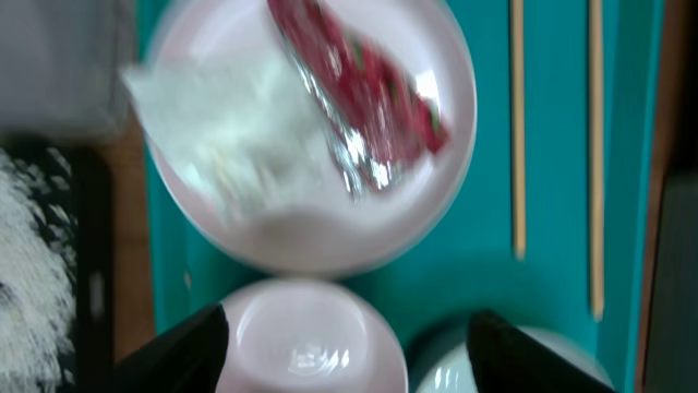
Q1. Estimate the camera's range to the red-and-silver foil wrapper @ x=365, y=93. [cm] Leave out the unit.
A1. 18.2

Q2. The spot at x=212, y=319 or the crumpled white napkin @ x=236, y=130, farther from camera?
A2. crumpled white napkin @ x=236, y=130

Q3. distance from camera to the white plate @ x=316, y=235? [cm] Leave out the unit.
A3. 21.9

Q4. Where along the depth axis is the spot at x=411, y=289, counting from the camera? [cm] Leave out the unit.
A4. 23.3

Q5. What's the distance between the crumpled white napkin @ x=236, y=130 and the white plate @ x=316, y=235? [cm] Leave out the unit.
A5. 7.8

